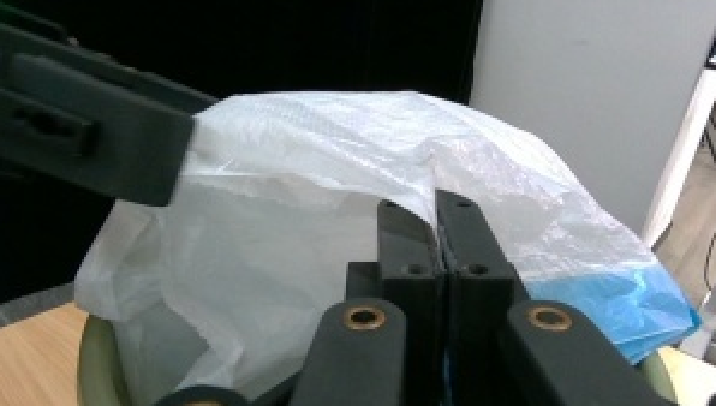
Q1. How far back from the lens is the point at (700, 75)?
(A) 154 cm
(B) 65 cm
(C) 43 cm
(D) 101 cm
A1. A

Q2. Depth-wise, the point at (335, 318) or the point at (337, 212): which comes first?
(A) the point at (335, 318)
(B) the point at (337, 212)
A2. A

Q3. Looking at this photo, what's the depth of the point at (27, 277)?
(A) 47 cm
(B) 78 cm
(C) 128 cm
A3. C

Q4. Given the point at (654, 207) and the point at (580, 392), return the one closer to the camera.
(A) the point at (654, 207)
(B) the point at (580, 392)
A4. B

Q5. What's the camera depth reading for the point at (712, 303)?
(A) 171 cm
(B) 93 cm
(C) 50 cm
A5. A

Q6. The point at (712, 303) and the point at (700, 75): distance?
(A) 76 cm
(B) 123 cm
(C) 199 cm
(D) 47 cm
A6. A

